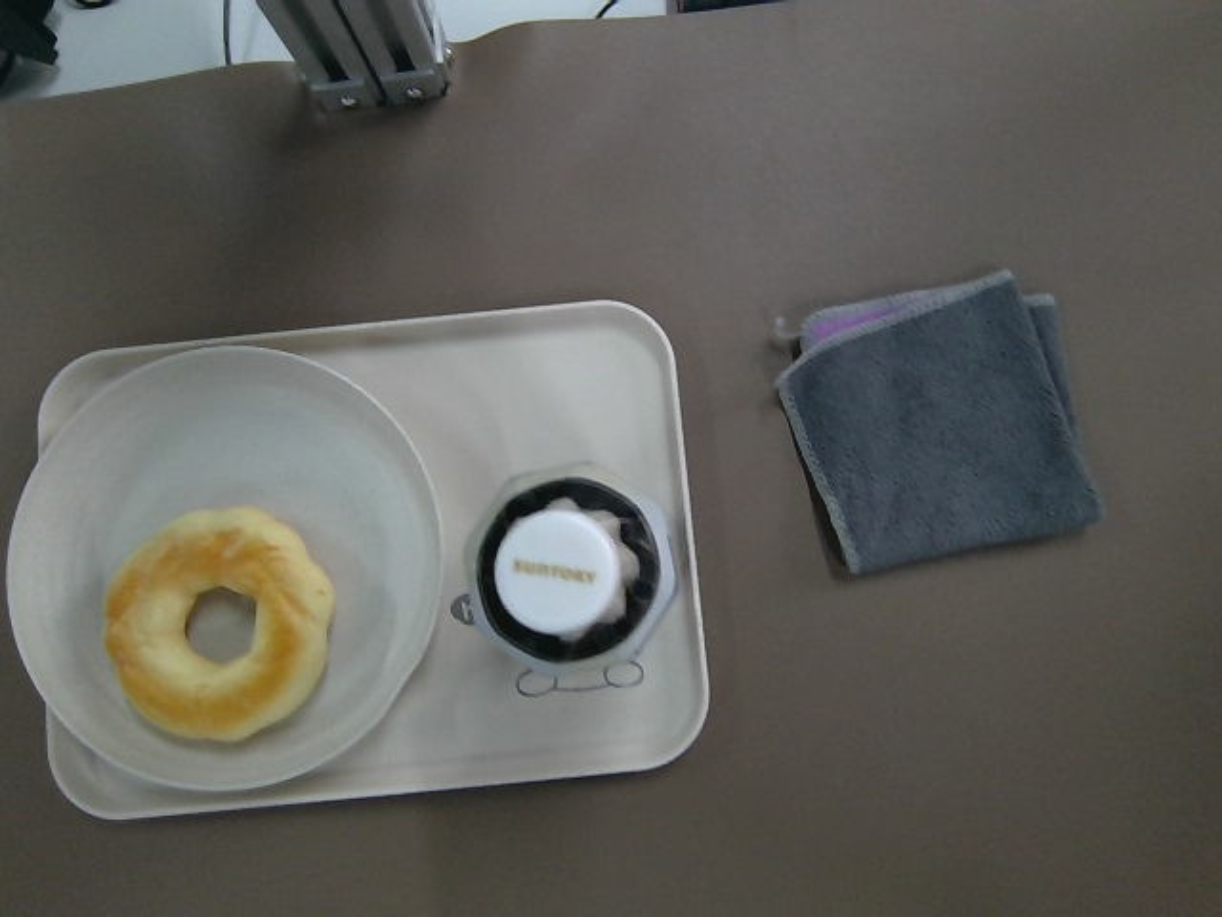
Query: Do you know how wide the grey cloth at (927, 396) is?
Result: I'd put it at 13.1 cm.
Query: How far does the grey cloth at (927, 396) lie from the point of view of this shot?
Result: Approximately 42.2 cm.
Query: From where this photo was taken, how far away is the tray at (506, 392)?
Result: The camera is 43.3 cm from the tray at (506, 392).
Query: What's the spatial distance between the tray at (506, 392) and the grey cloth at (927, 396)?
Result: Looks like 20.2 cm.
